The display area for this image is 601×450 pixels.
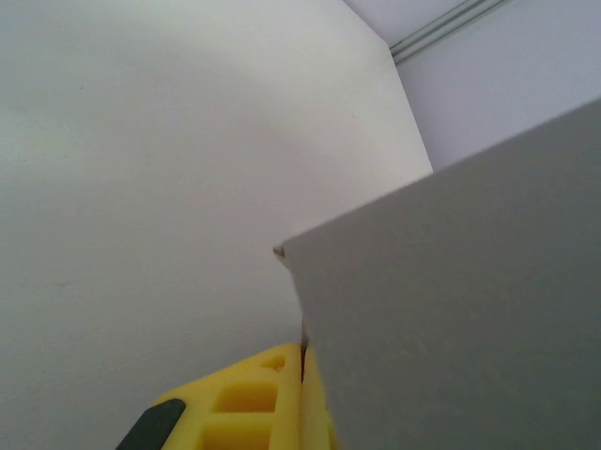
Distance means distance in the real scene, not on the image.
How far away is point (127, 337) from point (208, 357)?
0.142ft

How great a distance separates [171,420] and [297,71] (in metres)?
0.358

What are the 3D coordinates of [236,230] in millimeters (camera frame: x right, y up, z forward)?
(-37, -3, 223)

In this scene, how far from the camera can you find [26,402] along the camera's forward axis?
11.9cm

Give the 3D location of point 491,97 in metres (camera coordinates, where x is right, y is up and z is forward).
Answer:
(0.367, 0.242, 0.689)

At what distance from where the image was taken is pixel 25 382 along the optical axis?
0.395 feet

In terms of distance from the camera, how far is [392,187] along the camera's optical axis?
481 millimetres

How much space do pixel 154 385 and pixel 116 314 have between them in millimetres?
34

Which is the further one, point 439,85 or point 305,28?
point 439,85

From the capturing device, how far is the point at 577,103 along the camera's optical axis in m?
0.616

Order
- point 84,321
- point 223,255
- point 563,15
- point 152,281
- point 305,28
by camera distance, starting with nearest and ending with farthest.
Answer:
point 84,321 < point 152,281 < point 223,255 < point 305,28 < point 563,15

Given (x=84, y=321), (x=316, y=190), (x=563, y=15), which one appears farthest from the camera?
(x=563, y=15)

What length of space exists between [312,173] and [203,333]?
181mm

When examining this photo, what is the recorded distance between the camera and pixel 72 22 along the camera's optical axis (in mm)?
179

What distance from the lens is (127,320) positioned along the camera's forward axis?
0.153 meters

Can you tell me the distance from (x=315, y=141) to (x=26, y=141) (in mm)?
242

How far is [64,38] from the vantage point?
0.565 ft

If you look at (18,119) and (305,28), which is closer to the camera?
(18,119)

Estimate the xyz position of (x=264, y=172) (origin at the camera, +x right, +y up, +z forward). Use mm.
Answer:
(-24, 38, 266)

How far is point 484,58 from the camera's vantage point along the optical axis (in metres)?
0.695

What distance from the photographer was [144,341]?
0.156 m

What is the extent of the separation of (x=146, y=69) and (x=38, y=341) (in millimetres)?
151

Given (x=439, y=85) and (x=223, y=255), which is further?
(x=439, y=85)
